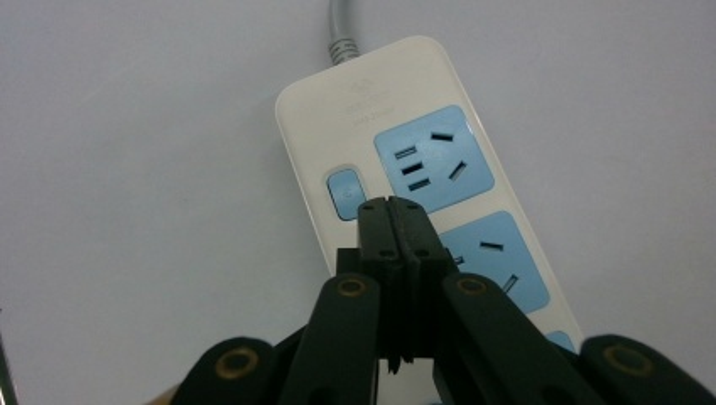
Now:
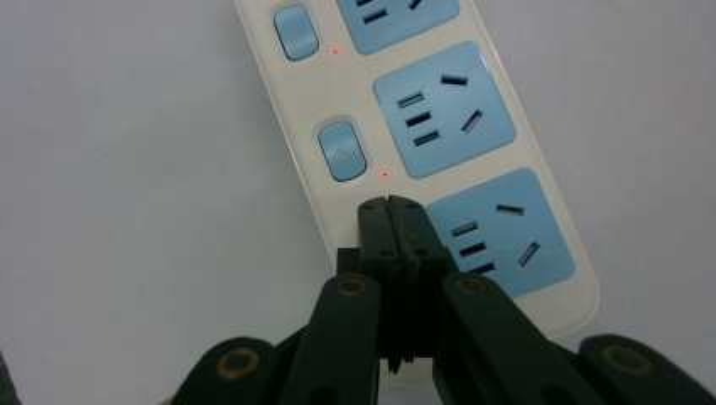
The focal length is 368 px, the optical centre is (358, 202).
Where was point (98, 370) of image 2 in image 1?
out of view
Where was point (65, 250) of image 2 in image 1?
[108, 373]
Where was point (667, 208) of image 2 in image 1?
[689, 351]
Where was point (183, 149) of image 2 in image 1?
[229, 277]
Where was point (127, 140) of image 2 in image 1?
[176, 267]
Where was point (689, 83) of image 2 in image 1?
[697, 232]
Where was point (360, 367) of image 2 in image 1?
on the gripper
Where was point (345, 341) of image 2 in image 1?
on the gripper
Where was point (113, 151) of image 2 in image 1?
[163, 276]
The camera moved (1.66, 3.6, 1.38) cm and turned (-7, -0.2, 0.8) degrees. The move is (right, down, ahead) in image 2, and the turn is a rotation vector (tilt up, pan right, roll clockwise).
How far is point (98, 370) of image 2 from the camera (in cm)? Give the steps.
Same point in image 1: out of view, so can't triangulate
Estimated depth ≈ 15.0 cm
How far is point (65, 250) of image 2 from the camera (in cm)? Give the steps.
Same point in image 1: (108, 373)
Lens distortion: small
Corrected for the turn = (108, 373) rotated by (7, 0.2, -0.8) degrees = (124, 324)
Disparity in y = 324 − 250 = 74 px
Pixels from centre = 324 − 202 = 122 px
Depth = (focal length × move down − pixels from centre × move ahead) ÷ disparity = (368 × 3.6 − 122 × 1.38) ÷ 74 = (1324.8 − 168.36) ÷ 74 = 1156.44 ÷ 74 = 15.6 cm
